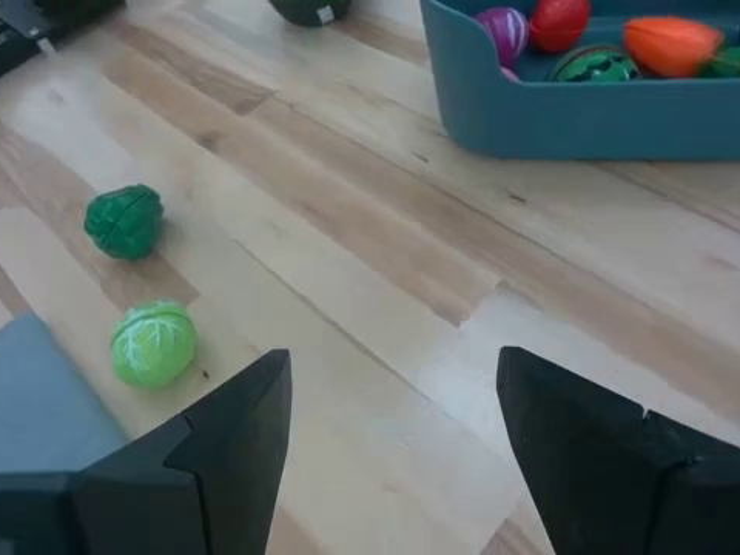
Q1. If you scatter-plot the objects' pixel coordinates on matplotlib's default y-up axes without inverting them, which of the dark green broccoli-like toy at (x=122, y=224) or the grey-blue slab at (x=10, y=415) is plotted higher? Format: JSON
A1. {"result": "the grey-blue slab"}

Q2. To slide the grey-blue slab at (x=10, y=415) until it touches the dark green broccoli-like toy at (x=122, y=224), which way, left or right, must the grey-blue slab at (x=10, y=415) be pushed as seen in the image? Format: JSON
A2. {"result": "right"}

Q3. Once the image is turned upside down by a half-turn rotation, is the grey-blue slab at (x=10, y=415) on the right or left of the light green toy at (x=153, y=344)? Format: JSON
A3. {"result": "right"}

